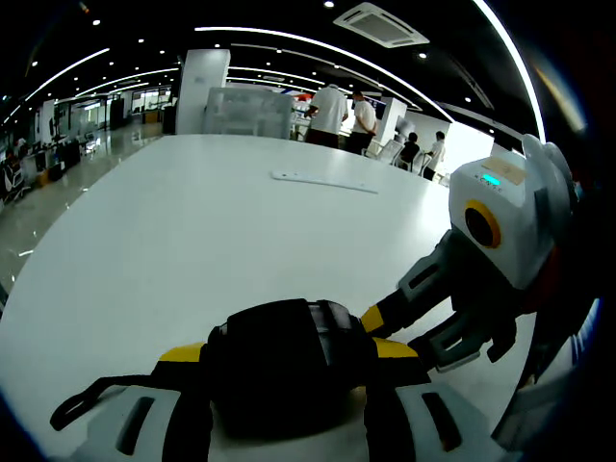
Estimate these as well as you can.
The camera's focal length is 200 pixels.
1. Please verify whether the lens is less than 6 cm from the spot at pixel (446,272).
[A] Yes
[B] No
B
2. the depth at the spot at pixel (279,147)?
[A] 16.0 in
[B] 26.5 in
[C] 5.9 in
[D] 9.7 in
B
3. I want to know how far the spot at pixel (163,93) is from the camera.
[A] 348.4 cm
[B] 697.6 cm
A
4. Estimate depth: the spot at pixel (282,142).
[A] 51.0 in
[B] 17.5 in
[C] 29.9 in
C
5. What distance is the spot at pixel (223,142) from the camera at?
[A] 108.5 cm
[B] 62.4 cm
B
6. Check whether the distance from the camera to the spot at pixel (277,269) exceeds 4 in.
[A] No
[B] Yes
B
